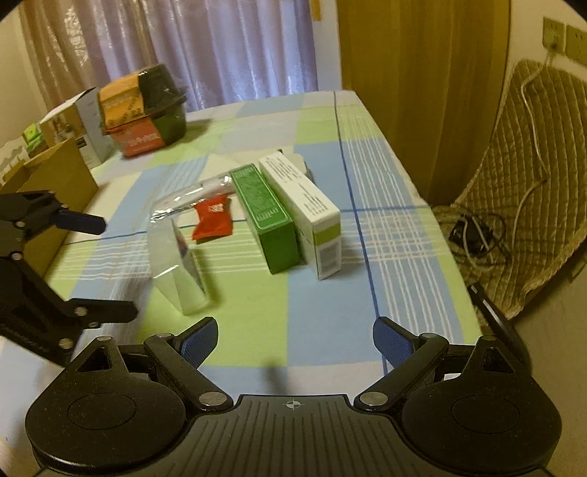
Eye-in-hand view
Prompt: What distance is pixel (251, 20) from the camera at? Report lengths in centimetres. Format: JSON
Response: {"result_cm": 100.5}

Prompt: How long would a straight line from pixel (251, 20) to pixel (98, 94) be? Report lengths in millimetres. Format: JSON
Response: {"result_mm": 1084}

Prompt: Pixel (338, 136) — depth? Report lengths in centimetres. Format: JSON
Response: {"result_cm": 43.0}

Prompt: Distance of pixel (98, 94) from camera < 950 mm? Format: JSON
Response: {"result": true}

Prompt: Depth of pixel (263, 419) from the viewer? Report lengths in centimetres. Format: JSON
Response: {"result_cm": 5.0}

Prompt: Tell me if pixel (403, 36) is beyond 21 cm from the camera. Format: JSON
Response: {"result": true}

